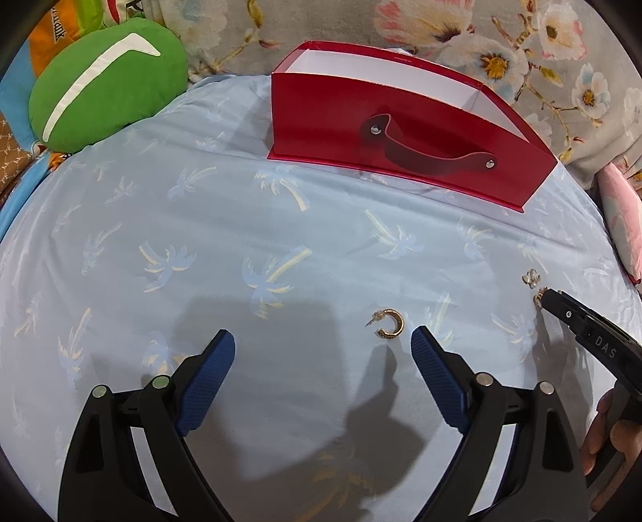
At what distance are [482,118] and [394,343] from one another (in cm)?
20.8

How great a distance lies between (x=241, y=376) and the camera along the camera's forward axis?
0.111 metres

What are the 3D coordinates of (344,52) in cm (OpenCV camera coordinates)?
(3.8, -34.2, 29.8)

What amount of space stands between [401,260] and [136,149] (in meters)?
0.339

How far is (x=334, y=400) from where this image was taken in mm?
109

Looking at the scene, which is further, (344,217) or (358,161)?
(358,161)

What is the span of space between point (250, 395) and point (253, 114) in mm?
319

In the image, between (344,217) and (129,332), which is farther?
(344,217)

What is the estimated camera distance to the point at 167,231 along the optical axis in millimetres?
161

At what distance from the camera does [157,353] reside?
109 mm

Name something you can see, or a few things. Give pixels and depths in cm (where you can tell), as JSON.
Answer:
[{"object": "gold hoop earring", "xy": [388, 323]}, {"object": "green round cushion", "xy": [104, 80]}, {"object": "red box", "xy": [361, 120], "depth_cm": 19.1}]

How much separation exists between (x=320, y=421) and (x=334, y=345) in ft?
0.137

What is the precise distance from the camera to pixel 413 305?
0.483 feet

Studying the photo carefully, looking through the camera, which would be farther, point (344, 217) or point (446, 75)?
point (446, 75)

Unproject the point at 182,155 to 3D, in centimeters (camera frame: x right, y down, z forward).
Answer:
(-15.1, -11.4, 22.1)

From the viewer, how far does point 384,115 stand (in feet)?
0.590

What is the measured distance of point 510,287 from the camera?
0.544 feet

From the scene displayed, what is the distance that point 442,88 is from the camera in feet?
1.062
